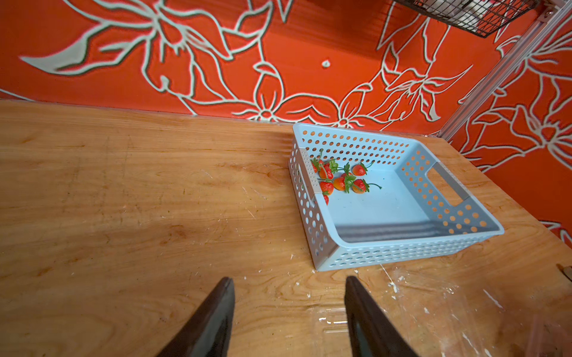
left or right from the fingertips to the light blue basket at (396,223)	right
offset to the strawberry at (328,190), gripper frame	right by 0.070 m; down by 0.094 m; forward by 0.237 m
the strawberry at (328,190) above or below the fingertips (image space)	above
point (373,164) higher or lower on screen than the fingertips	higher
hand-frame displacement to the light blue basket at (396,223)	right by 0.192 m; down by 0.149 m; forward by 0.218 m
